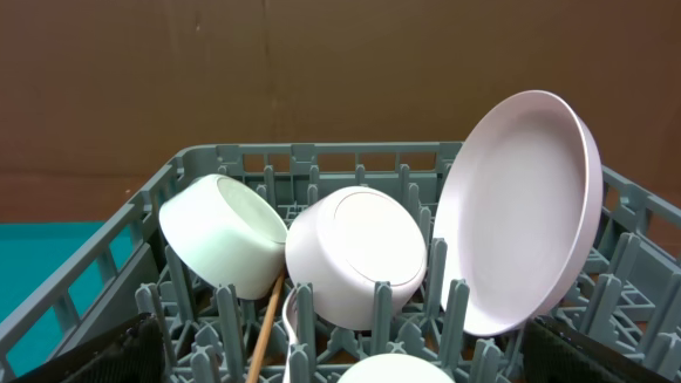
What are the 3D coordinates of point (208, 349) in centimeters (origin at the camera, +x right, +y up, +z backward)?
(-7.1, -8.4, -20.2)

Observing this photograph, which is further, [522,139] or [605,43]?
[605,43]

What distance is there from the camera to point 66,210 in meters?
0.545

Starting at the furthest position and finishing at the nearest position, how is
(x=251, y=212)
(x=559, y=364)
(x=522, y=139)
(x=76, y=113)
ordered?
(x=76, y=113) → (x=251, y=212) → (x=522, y=139) → (x=559, y=364)

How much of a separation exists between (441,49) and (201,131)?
1.283 feet

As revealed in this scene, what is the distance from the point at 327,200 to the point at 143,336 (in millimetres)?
215

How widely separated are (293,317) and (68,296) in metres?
0.153

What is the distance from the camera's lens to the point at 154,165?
2.130 feet

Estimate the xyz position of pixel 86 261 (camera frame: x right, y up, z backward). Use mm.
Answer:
(-182, -50, -270)

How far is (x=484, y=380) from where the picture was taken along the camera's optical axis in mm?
209

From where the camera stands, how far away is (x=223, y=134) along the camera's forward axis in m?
0.616

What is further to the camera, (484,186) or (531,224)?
(484,186)

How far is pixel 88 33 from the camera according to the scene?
0.562 m

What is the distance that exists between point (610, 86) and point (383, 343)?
524mm

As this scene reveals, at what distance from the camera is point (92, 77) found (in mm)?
591

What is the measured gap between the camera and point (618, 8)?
1.655 feet

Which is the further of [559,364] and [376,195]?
[376,195]

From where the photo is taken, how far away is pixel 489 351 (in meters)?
0.201

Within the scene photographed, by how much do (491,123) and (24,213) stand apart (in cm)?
62.5

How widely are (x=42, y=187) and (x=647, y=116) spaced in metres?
0.953

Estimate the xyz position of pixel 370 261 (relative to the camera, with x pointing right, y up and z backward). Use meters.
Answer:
(0.022, -0.051, -0.275)

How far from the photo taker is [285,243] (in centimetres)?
30.3

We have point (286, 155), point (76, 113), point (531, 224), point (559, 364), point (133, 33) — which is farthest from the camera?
point (76, 113)
